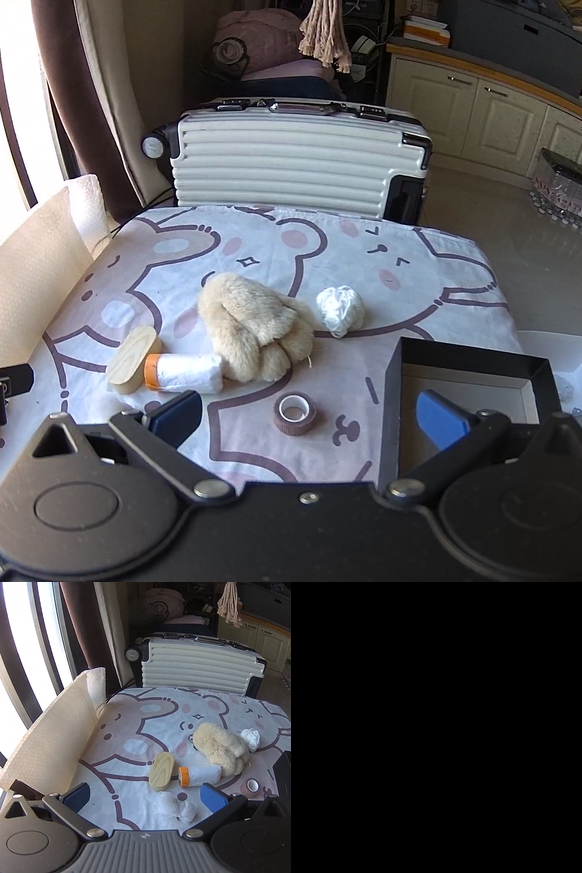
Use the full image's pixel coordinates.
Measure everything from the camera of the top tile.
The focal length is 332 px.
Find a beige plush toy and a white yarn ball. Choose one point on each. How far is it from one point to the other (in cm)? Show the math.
Beige plush toy: at (255, 324), depth ≈ 33.6 cm
White yarn ball: at (340, 310), depth ≈ 37.0 cm
Gap across the image ≈ 9.0 cm
Depth gap = 37.0 - 33.6 = 3.4 cm
Distance = sqrt(gap across the image^2 + depth gap^2) = sqrt(9.0^2 + 3.4^2) = 9.6 cm
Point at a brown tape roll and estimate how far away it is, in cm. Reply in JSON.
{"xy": [296, 414], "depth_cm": 31.5}
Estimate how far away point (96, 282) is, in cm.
42.5
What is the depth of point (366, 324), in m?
0.415
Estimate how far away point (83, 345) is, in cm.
34.7
